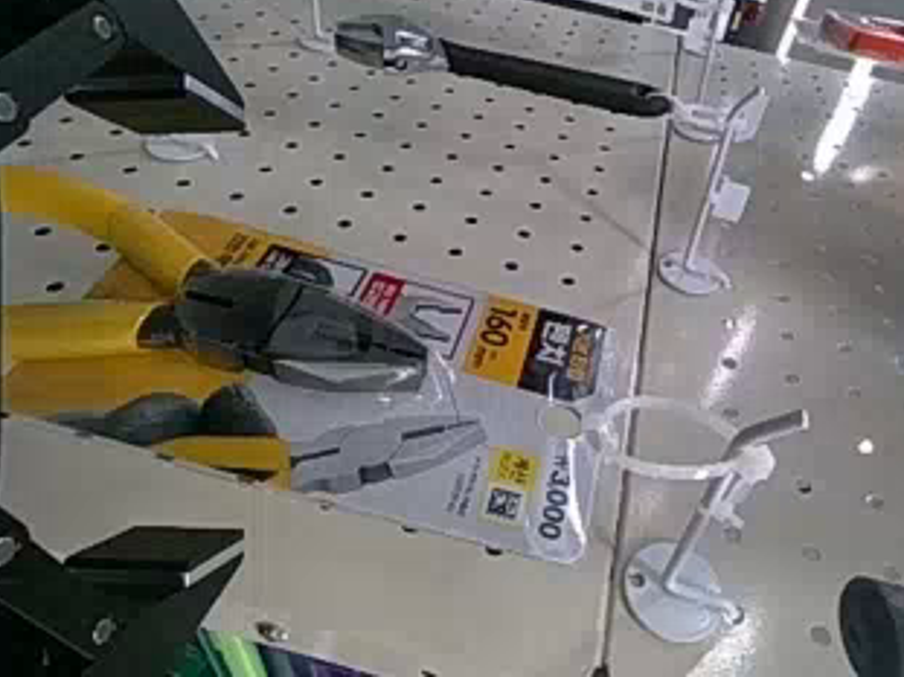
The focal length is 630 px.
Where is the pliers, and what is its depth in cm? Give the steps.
Position in the image: (361, 454)
Edges: (292, 469), (483, 435)
Span in the image = √((483 - 292)² + (469 - 435)²) = 194 px
Real span ≈ 4.2 cm
Distance = focal length · real span / span in the image = 630 · 4.2 / 194 = 13.6 cm
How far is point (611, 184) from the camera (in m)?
0.382
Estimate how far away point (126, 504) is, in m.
0.198
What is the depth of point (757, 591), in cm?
21.0
